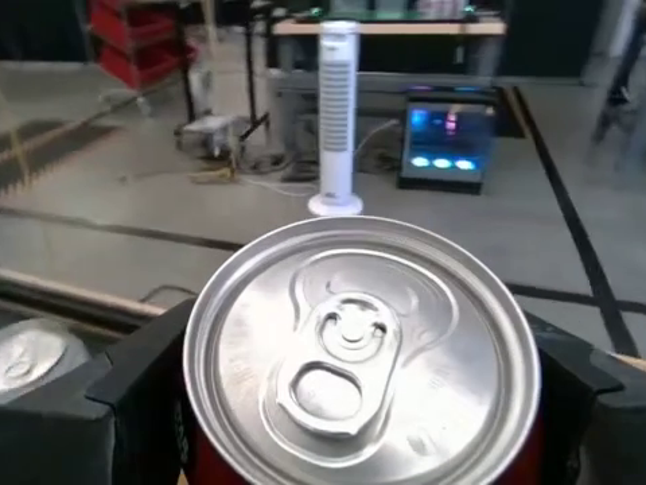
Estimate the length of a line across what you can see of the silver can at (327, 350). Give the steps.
Real size ≈ 6.1 cm
Edge pixels: (185, 350), (536, 350)
Size in pixels = 536 − 185 = 351 px
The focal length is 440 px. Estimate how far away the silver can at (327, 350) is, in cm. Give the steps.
Distance = focal length × real size / size in pixels = 440 × 6.1 / 351 = 7.6 cm
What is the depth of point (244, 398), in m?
0.074
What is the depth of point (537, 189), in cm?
246.1
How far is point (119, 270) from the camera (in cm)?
200.2
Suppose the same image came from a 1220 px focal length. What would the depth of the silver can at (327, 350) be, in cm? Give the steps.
Distance = focal length × real size / size in pixels = 1220 × 6.1 / 351 = 21.2 cm
